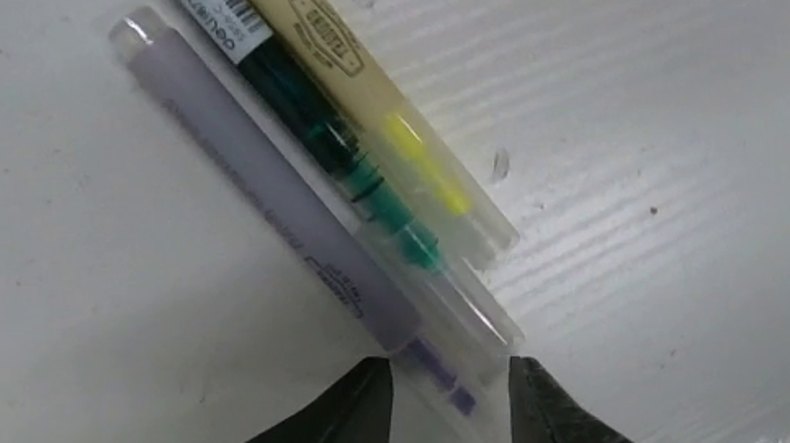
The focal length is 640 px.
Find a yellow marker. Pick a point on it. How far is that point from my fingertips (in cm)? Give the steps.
Where the fingertips would meet: pixel (447, 368), depth: about 14.9 cm
Yellow marker: pixel (422, 167), depth: about 13.5 cm
Forward = object depth - fingertip depth = 13.5 - 14.9 = -1.4 cm
Right of the fingertips: about -0.5 cm
Down from the fingertips: about -4.4 cm
Distance = sqrt(forward^2 + right^2 + down^2) = sqrt((-1.4)^2 + (-0.5)^2 + (-4.4)^2) = 4.6 cm
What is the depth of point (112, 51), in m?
0.12
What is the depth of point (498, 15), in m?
0.13
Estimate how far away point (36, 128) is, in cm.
12.1
